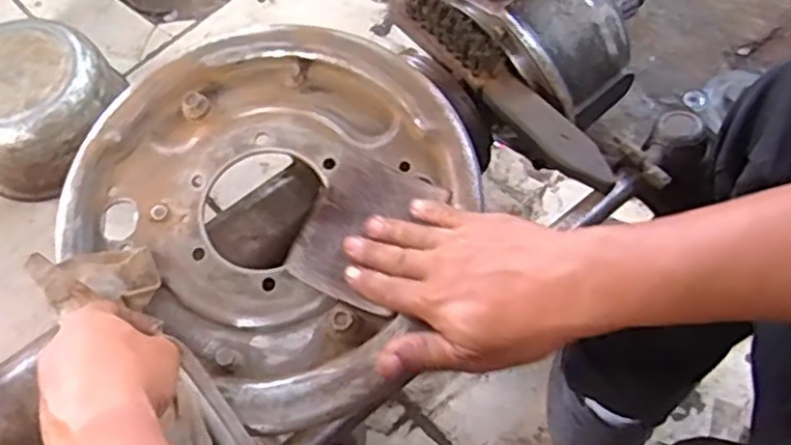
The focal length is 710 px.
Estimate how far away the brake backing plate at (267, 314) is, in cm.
51.3
